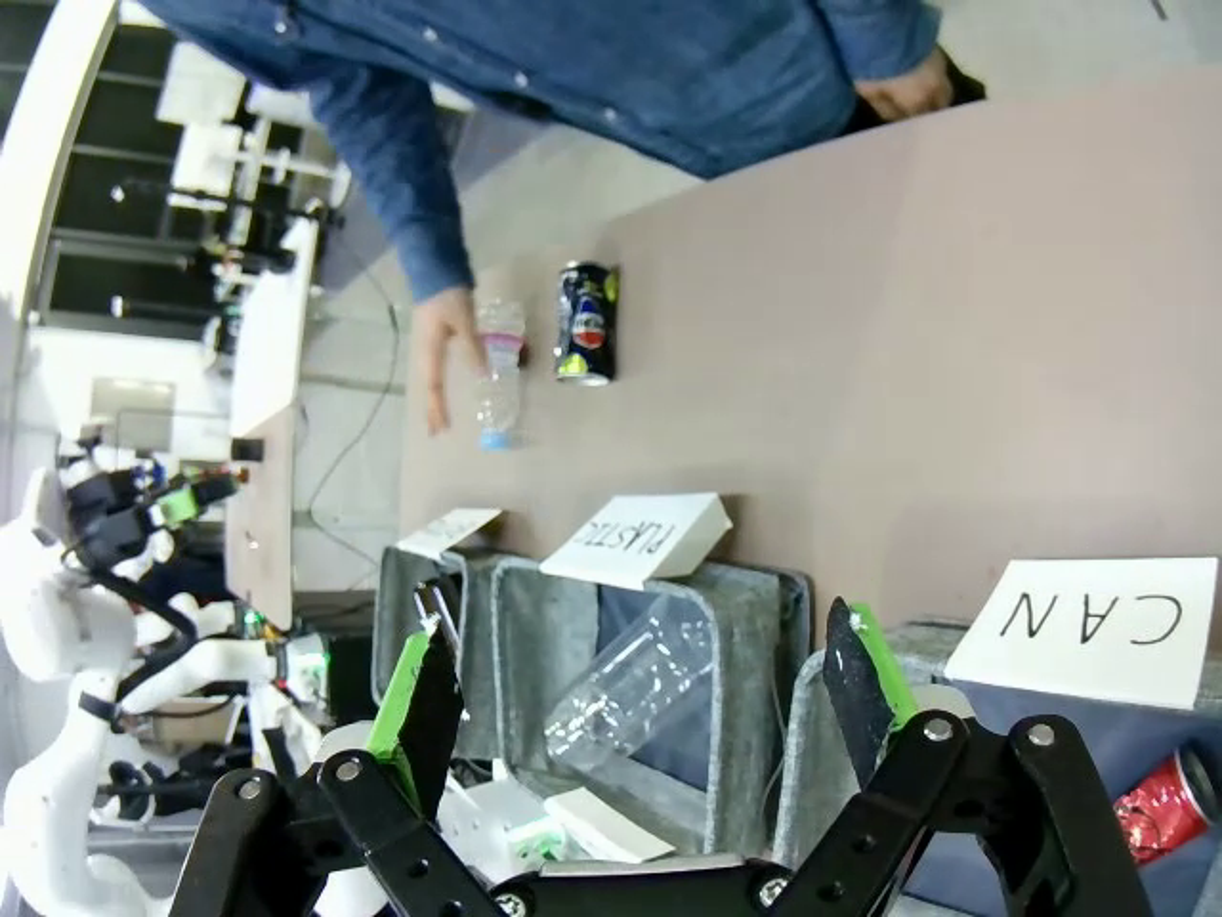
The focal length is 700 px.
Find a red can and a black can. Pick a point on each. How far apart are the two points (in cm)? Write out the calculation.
Red can: at (1169, 810), depth ≈ 22.9 cm
Black can: at (587, 297), depth ≈ 63.5 cm
Difference in the image plane ≈ 44.1 cm
Depth difference = 63.5 - 22.9 = 40.6 cm
Total distance = √(difference in the image plane² + depth difference²) = √(44.1² + 40.6²) = 59.9 cm
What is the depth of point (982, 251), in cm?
37.9
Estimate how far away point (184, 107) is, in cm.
424.3
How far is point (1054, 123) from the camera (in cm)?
33.1
